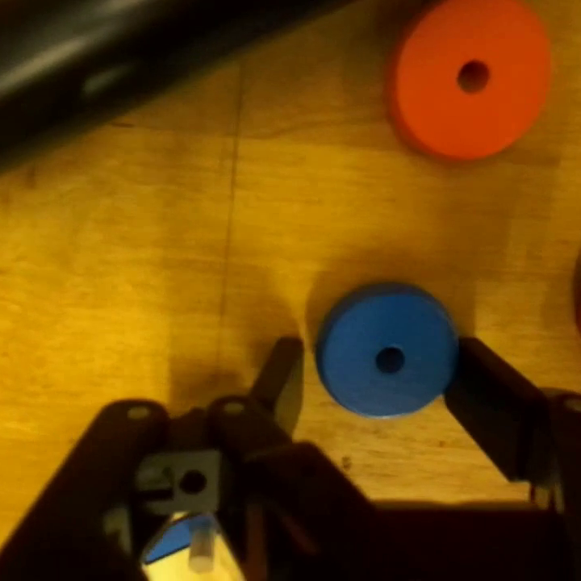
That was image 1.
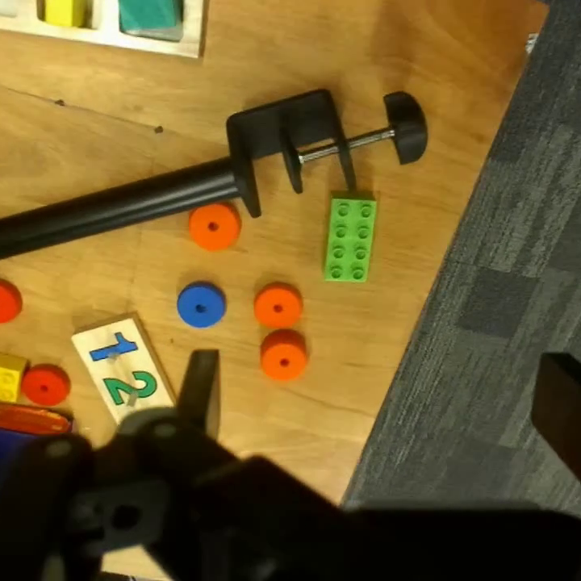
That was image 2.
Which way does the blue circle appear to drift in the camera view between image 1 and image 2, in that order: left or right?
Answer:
left
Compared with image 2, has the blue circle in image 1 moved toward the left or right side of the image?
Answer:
right
